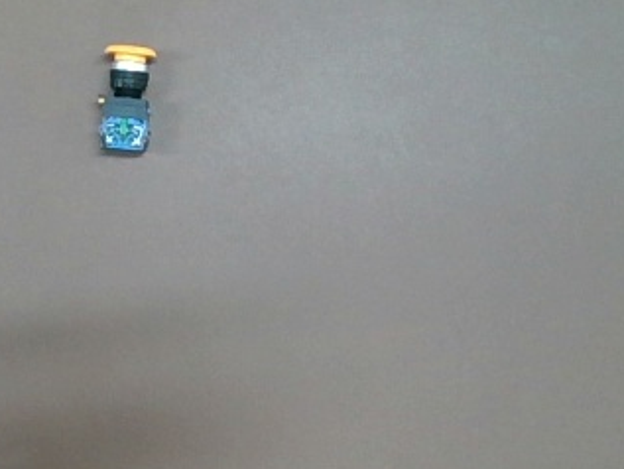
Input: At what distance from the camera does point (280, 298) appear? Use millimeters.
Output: 615 mm.
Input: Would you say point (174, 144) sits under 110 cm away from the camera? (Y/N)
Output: Y.
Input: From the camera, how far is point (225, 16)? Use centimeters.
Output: 59.8 cm.
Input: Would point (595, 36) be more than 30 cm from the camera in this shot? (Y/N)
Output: Y.
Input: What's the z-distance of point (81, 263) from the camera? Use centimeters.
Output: 59.2 cm.
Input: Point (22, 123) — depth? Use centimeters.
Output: 58.0 cm.
